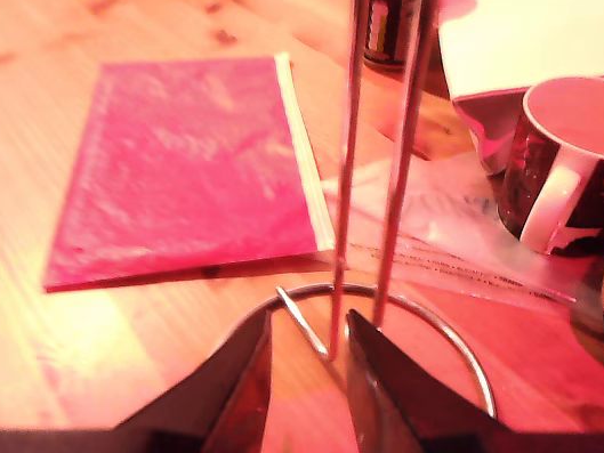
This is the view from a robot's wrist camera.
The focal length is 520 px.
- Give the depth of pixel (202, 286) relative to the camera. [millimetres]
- Roughly 290 mm
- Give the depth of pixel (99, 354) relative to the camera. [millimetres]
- Roughly 259 mm
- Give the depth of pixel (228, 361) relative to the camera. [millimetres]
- Roughly 101 mm
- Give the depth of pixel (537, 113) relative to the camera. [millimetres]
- Roughly 294 mm
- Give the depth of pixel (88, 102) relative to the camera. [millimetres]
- Roughly 420 mm
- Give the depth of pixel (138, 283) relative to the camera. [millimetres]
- Roughly 291 mm
